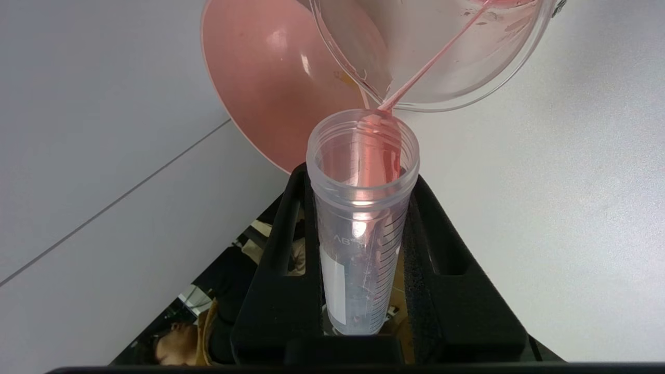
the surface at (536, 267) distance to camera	0.291 m
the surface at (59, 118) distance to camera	0.255 m
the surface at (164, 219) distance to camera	0.456 m
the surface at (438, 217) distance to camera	0.096 m
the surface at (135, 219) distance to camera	0.403 m
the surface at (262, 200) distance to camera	0.733 m
